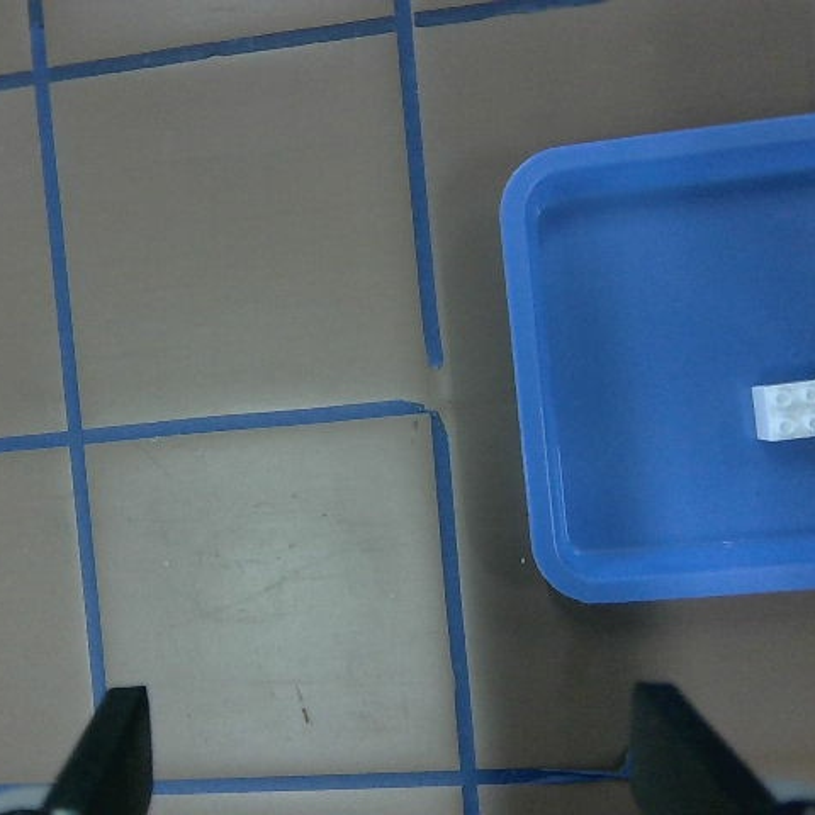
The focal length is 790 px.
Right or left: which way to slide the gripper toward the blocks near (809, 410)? Right.
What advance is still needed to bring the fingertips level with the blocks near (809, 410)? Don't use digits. Two hundred ninety-seven millimetres.
